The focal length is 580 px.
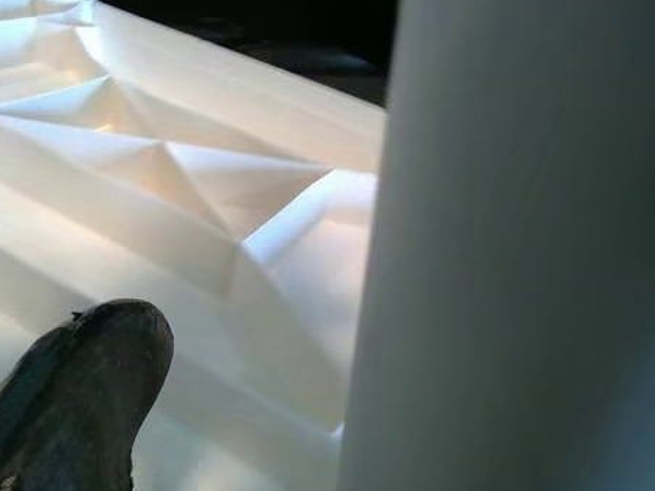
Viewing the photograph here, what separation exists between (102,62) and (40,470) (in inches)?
14.09

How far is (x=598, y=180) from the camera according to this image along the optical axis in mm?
77

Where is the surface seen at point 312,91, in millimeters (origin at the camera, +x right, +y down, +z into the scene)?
(-10, -99, 375)

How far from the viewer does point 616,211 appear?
0.07m

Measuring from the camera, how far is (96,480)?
0.07 metres

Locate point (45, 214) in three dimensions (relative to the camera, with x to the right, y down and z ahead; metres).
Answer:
(-0.118, -0.013, 0.235)

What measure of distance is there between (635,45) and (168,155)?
0.718 feet

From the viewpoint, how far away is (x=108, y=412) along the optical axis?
0.07 meters

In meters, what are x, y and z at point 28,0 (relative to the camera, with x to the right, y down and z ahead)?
(-0.214, -0.175, 0.403)

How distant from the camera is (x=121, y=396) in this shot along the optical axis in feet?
0.25

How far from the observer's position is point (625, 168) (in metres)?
0.07

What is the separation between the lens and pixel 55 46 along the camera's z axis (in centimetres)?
38.0

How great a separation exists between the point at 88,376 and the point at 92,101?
0.28 m

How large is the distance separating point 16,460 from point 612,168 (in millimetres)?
78

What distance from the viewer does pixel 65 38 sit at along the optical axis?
382mm

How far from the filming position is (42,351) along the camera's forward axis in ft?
0.24
